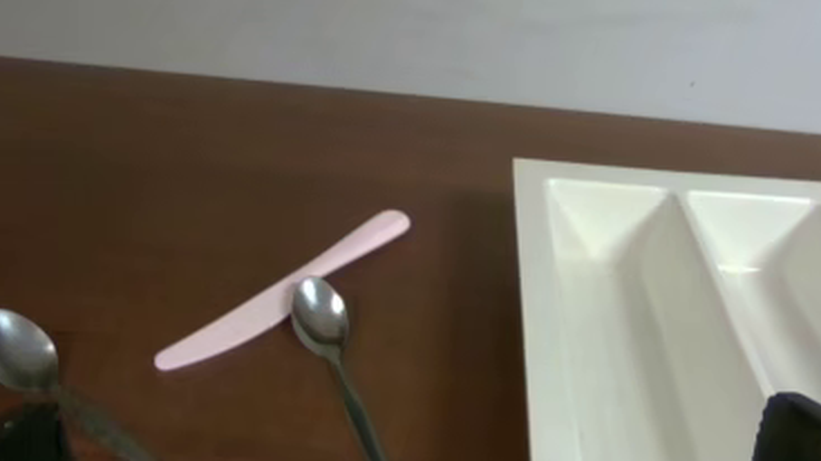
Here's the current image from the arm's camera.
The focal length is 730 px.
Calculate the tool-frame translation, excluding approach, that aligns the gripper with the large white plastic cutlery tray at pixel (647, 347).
right by 11.6 cm, down by 16.5 cm
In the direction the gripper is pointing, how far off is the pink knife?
23.5 cm
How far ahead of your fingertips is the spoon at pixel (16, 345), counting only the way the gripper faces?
18.4 cm
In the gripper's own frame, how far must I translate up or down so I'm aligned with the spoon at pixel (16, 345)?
down by 13.4 cm
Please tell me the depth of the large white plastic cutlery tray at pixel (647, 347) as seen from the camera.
36.7 cm
